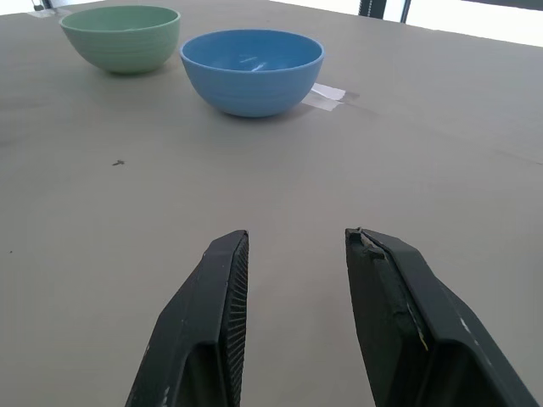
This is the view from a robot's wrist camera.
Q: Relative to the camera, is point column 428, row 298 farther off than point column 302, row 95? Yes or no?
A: no
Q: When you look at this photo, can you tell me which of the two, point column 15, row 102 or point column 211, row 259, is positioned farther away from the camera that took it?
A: point column 15, row 102
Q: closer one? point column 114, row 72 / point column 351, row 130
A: point column 351, row 130
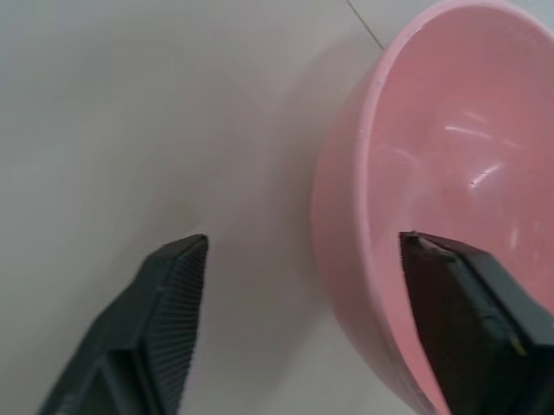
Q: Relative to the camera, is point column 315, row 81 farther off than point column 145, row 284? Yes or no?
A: yes
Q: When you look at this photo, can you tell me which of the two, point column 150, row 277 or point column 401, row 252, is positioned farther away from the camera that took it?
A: point column 401, row 252
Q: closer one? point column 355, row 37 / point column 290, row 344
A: point column 290, row 344
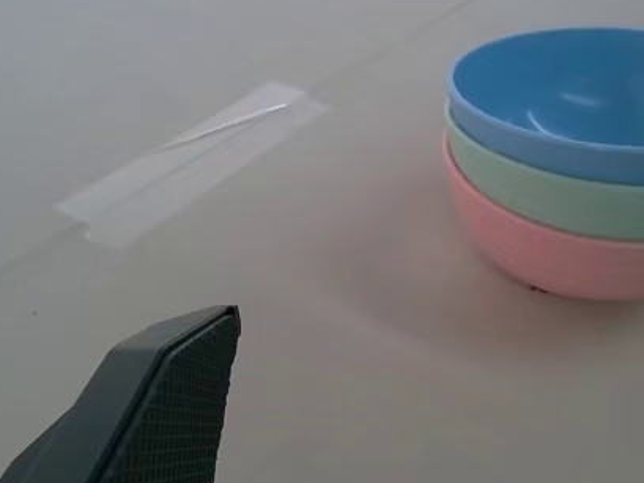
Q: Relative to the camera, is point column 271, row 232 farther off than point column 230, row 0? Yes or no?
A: no
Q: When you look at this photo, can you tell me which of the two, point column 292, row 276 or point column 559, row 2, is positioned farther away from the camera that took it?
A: point column 559, row 2
